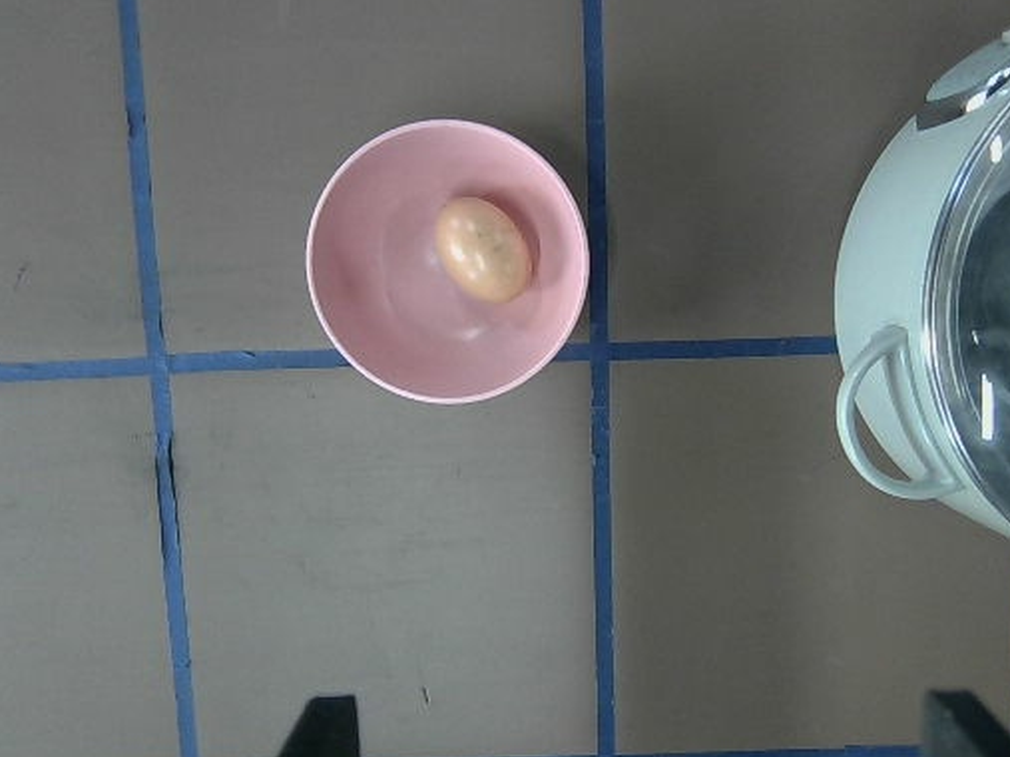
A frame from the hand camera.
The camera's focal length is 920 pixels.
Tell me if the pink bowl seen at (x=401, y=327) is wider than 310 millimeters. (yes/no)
No

